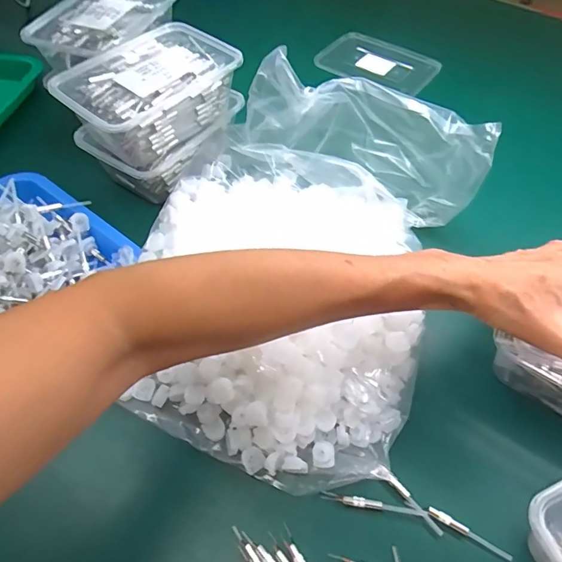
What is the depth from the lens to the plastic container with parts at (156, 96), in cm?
48.3
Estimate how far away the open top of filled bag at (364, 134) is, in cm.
46.3
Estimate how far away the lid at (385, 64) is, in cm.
68.2
